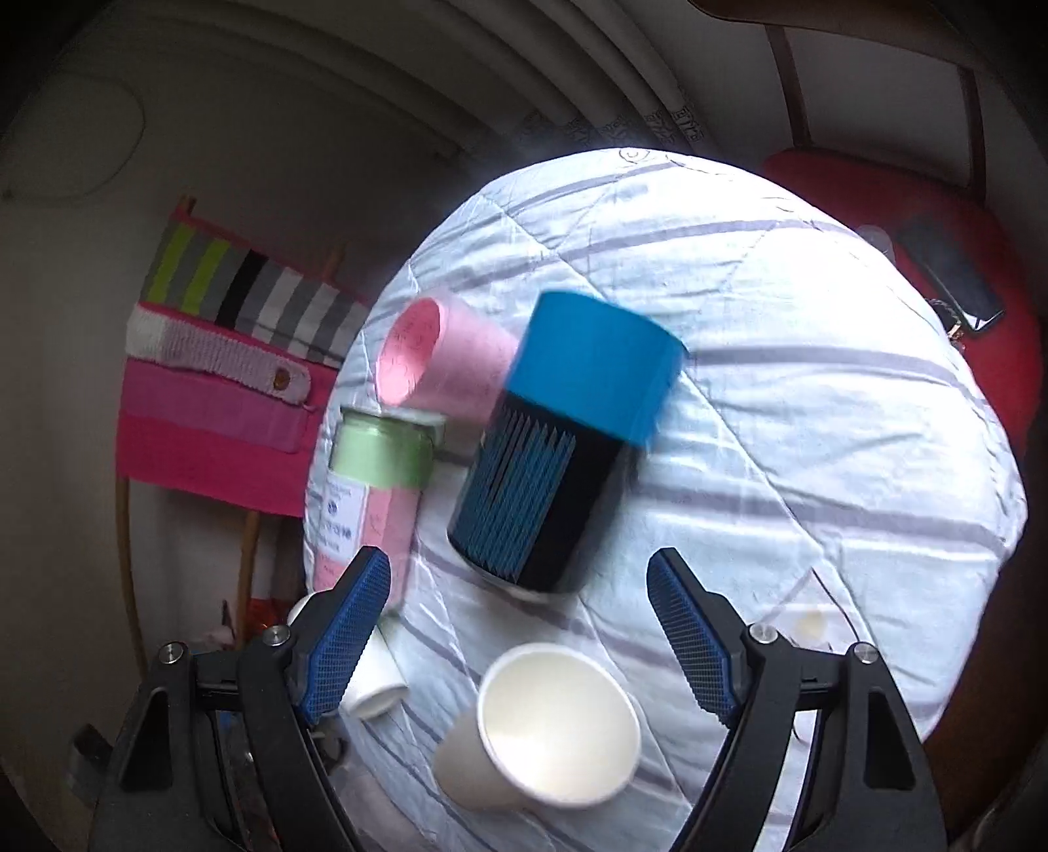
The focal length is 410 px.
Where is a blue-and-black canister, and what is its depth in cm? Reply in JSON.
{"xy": [591, 377], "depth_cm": 12.8}
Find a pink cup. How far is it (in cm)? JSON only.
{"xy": [445, 359], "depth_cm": 17.8}
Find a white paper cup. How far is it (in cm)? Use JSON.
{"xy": [551, 732], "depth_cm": 12.2}
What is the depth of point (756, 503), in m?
0.130
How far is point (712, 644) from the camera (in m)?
0.071
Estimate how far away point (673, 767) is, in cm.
12.3
